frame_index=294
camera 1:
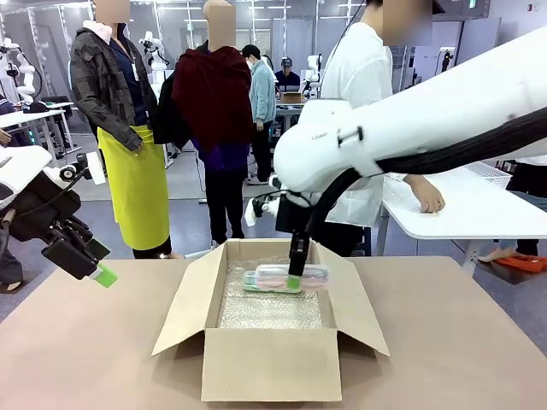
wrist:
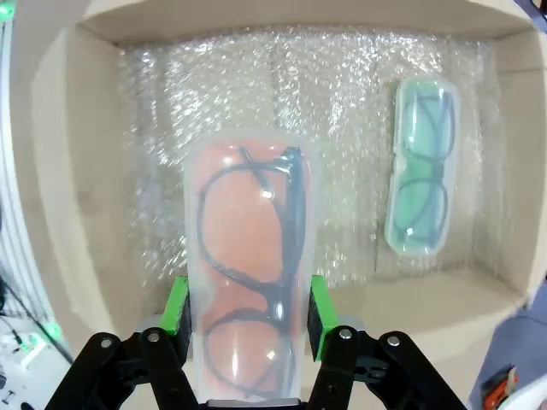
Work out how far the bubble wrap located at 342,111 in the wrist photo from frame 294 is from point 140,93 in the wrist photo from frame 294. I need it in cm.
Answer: Just about 17.7 cm.
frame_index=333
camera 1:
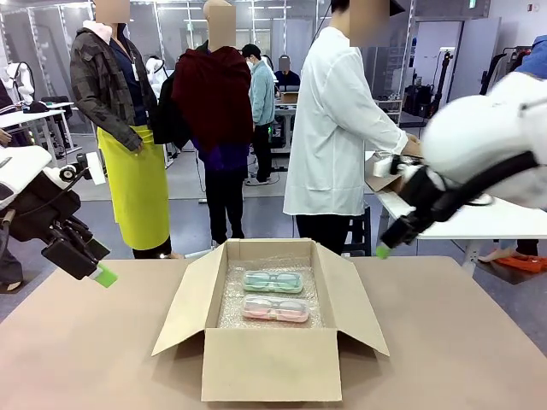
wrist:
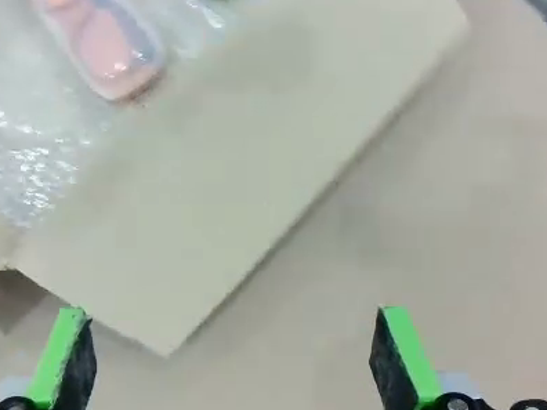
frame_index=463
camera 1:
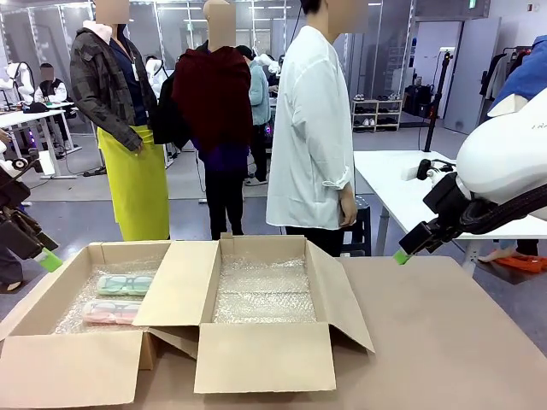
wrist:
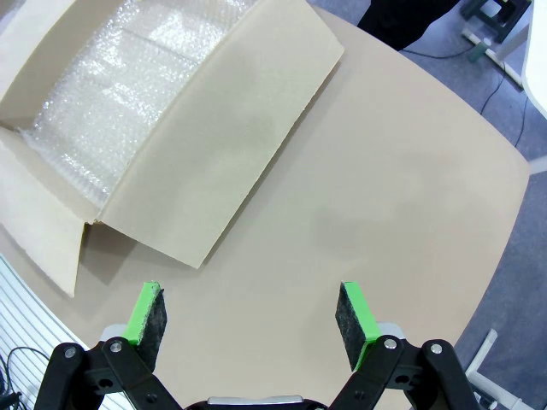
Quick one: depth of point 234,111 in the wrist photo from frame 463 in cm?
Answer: Roughly 29.1 cm from the viewpoint.
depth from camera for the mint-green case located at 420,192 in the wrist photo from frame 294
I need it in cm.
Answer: It's roughly 24.9 cm from the lens.
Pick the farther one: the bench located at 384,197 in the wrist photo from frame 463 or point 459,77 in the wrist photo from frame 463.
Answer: Point 459,77 in the wrist photo from frame 463 is farther.
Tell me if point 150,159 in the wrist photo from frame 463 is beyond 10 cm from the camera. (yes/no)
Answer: Yes
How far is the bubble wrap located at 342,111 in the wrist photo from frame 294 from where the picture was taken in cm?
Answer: Roughly 25.4 cm.
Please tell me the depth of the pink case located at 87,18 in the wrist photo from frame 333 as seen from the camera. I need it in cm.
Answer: Approximately 36.4 cm.
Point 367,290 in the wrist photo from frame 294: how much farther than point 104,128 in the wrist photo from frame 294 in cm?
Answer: Approximately 8.0 cm.
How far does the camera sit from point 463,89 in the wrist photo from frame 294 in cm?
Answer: Maybe 24.8 cm.
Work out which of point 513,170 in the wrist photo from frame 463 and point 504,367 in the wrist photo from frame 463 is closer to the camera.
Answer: Point 513,170 in the wrist photo from frame 463 sits closer.
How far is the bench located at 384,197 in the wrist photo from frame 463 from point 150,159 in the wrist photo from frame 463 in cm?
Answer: About 27.4 cm, straight-line.
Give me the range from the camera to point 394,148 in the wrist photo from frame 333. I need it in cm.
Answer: 37.5 cm.
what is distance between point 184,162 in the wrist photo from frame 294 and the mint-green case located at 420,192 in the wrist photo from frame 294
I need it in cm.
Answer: I get 20.8 cm.
